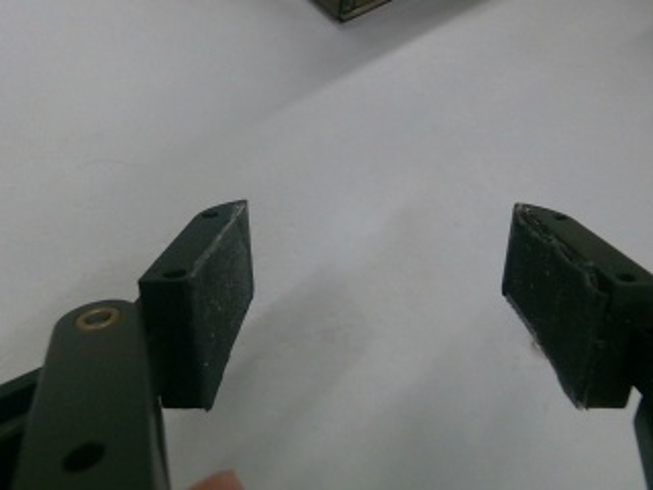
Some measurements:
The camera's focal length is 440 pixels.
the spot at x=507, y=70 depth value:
7 inches
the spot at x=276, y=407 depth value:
5 inches
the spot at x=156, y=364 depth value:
3 inches
